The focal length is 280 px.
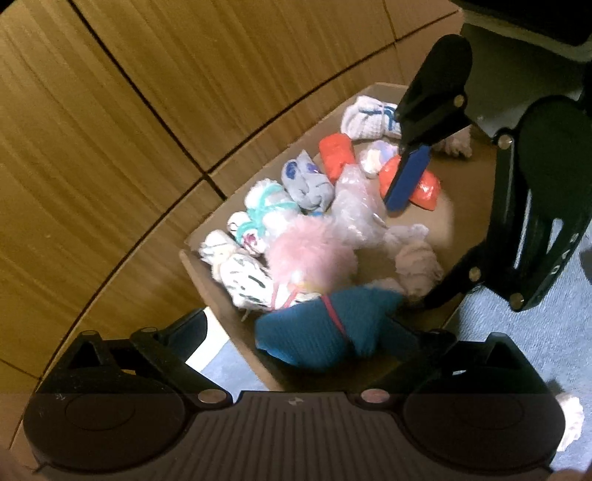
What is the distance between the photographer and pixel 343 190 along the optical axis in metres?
0.23

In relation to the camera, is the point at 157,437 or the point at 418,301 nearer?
the point at 157,437

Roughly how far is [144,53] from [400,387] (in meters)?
0.26

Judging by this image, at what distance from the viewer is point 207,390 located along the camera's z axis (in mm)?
63

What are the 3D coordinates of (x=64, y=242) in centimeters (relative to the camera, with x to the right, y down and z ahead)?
(-20.3, -1.0, 18.4)

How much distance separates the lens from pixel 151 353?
0.254ft

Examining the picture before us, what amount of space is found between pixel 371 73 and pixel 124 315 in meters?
0.42

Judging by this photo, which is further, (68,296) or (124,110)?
(68,296)

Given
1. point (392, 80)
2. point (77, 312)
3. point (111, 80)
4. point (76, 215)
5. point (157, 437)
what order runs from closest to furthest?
point (157, 437) < point (111, 80) < point (76, 215) < point (77, 312) < point (392, 80)

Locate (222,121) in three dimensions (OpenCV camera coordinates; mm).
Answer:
(-65, -122, 231)

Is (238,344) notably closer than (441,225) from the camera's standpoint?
Yes

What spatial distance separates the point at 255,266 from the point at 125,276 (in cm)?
14.3

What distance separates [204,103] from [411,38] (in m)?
0.35

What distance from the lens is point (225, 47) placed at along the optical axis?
19.0 centimetres

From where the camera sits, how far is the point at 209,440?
0.04m

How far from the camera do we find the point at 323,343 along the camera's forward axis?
15.5cm

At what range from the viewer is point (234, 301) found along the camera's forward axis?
0.21 metres

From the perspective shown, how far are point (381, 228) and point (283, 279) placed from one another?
90 millimetres

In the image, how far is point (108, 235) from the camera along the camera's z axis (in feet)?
0.70

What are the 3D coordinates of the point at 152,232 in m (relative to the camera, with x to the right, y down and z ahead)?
(-0.134, -0.020, 0.242)

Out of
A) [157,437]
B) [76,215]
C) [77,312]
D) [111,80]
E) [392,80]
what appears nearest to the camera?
[157,437]

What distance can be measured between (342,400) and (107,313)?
11.11 inches

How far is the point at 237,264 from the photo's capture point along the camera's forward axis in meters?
0.23
